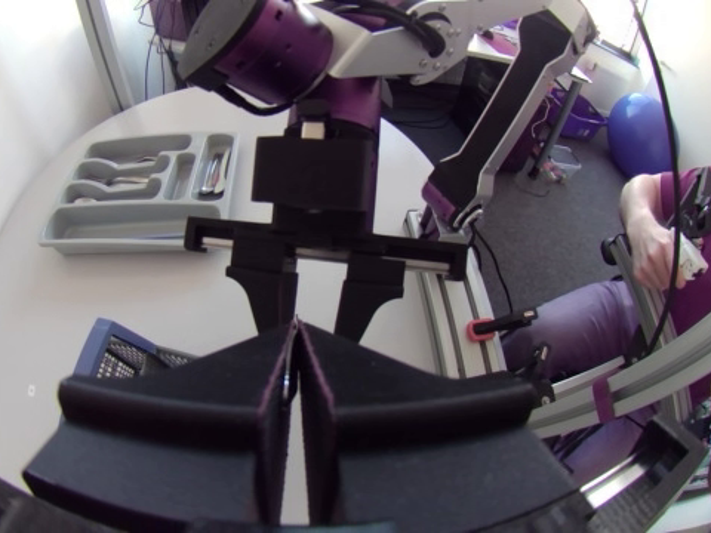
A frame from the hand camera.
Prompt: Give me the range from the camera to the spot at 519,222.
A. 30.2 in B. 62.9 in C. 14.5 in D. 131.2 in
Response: B

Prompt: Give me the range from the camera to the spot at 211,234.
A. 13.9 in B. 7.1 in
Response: B

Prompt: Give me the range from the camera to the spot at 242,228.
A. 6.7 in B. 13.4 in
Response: A

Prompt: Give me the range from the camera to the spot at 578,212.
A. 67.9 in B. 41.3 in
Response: A

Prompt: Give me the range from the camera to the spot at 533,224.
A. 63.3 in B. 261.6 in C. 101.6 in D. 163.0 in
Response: A

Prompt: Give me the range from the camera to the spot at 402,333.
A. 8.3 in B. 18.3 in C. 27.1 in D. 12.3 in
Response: B

